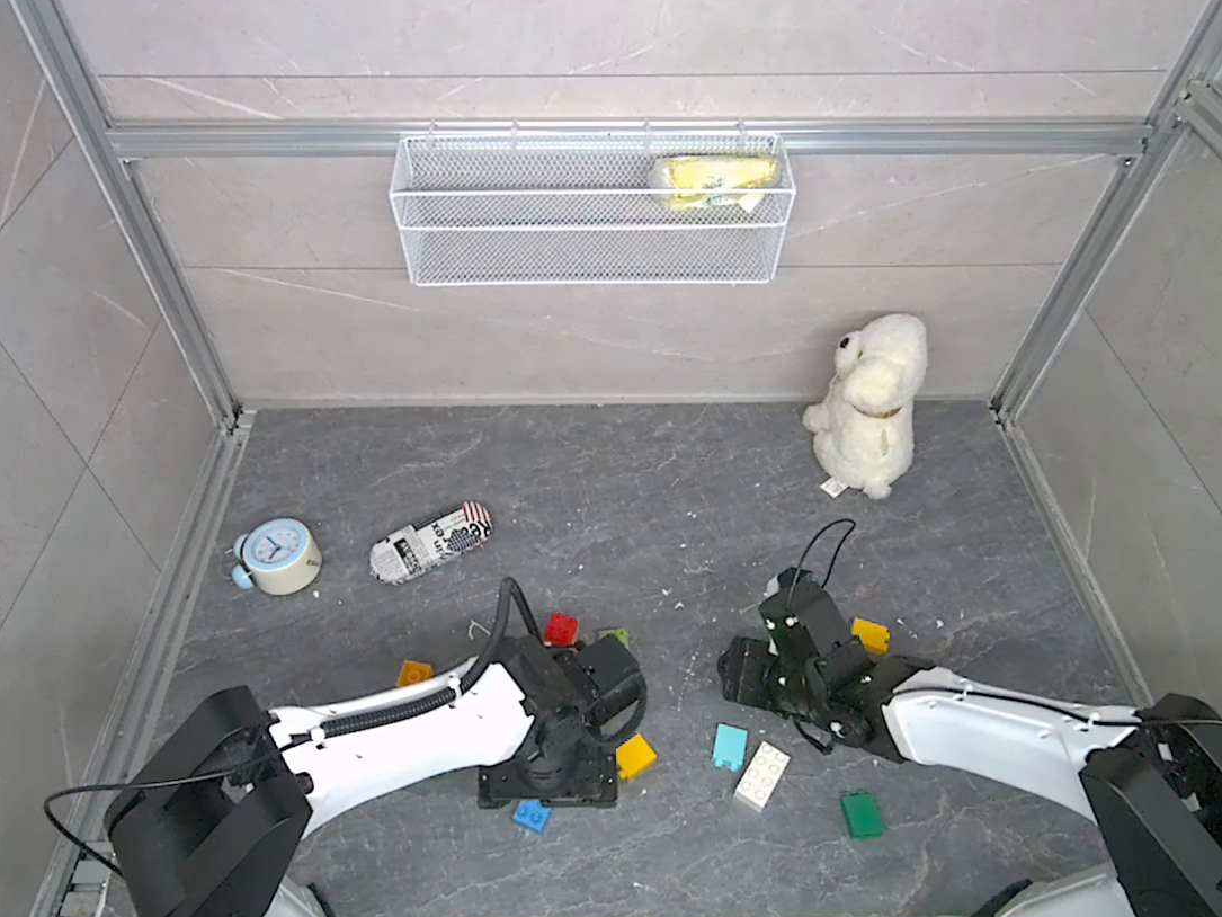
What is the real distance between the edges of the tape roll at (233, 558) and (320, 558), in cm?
10.4
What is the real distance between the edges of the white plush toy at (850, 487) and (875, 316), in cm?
22.6
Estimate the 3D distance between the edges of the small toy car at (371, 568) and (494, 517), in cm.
16.5
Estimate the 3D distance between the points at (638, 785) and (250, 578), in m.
0.522
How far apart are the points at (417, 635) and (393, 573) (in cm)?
8.4
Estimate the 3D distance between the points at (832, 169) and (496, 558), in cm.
63.4
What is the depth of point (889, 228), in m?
1.044
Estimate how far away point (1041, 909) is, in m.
0.596
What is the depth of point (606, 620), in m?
1.000
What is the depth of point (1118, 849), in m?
0.465
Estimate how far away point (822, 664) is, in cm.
70.7
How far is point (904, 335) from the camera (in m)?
1.021
